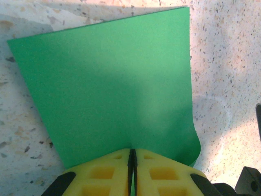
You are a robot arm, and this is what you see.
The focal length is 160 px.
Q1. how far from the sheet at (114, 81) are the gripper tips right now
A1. Estimated at 4.6 cm.

